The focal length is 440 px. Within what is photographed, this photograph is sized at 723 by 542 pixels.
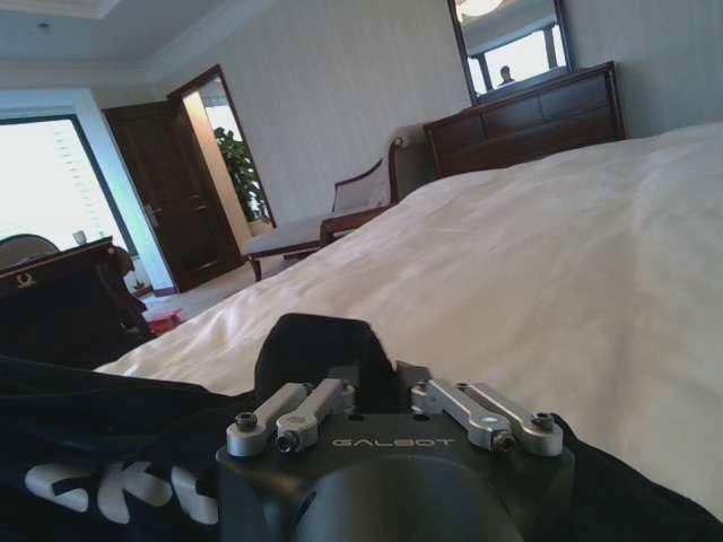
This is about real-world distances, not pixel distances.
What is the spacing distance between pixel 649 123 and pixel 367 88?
2.012 metres

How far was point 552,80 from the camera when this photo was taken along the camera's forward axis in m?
2.521

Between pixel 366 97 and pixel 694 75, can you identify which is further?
pixel 366 97

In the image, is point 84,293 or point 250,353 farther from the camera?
point 84,293

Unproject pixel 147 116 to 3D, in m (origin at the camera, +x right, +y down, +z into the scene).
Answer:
(-2.172, -1.631, 4.570)

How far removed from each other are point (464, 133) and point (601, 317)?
275.5cm

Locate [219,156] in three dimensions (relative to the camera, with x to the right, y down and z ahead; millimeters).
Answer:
(-1582, -1359, 5111)

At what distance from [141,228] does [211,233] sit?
0.752 m

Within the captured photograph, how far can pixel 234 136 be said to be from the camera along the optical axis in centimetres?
497.2

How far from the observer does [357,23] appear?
3.435m

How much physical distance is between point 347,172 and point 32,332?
2624 millimetres

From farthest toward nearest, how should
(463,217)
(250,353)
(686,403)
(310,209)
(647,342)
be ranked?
(310,209)
(463,217)
(250,353)
(647,342)
(686,403)

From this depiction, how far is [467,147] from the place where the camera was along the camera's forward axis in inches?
114.77

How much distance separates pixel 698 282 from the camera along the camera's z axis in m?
0.354

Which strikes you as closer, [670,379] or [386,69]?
[670,379]

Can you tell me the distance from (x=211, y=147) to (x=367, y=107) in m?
2.221

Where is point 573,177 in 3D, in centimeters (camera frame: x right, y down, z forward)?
(42.1, -18.6, 85.5)

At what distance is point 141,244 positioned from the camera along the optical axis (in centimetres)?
468.6

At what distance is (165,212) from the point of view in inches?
183.18

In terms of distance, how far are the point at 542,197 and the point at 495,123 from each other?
2208mm

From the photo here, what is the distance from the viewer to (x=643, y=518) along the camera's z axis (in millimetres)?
181

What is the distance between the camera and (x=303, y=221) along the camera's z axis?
4.209 meters

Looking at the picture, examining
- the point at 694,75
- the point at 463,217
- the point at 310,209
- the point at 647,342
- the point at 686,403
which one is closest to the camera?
the point at 686,403
